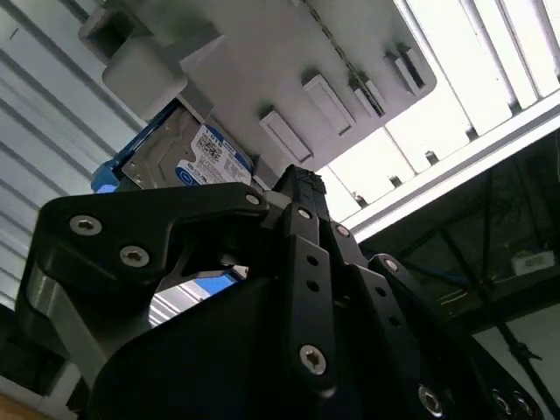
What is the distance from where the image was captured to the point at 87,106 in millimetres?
312

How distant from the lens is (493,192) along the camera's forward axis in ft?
4.089

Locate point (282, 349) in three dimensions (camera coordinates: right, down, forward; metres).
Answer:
(0.001, 0.026, 0.063)

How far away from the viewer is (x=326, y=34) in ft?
0.885

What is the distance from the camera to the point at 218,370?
62mm

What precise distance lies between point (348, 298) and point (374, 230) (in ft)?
0.962

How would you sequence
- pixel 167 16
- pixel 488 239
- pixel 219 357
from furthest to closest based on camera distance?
pixel 488 239 → pixel 167 16 → pixel 219 357

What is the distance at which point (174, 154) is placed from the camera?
0.717 feet

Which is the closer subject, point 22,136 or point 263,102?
point 263,102

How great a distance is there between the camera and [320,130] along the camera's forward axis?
0.311 meters

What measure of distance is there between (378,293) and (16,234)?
0.443m

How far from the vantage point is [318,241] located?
0.109 metres

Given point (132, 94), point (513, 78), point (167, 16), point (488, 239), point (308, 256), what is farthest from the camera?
point (488, 239)

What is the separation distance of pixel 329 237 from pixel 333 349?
2.28 inches

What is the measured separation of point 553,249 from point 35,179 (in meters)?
1.711

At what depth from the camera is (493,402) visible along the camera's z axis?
7.8 centimetres

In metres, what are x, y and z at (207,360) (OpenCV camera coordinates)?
(-0.013, 0.028, 0.063)

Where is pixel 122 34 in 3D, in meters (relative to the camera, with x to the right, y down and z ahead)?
(-0.119, -0.133, 0.263)

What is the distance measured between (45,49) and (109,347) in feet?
1.050

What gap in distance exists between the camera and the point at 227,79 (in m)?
0.289

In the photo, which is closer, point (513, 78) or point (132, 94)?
point (132, 94)

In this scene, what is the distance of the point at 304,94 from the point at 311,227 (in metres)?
0.209
